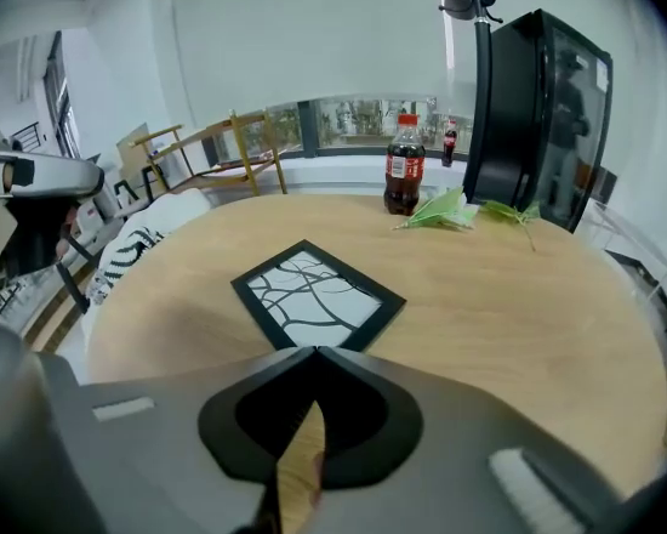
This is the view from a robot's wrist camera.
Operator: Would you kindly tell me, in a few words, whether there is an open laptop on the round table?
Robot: No, there isn't
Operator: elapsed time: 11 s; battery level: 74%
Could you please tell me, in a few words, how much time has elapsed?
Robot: 11 seconds
Operator: Estimate the camera's range to the surface at (x=248, y=243).
Robot: That's 0.270 m.
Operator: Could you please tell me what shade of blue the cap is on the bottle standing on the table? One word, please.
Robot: Red
Operator: closer one? the surface at (x=478, y=358) / the cola bottle near (x=404, y=177)
Robot: The surface at (x=478, y=358) is in front.
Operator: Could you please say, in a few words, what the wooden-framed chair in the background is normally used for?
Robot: Sitting on
Operator: Please compare the surface at (x=473, y=170) and the surface at (x=448, y=362) and say which is nearer to the camera.
Robot: Going with the surface at (x=448, y=362).
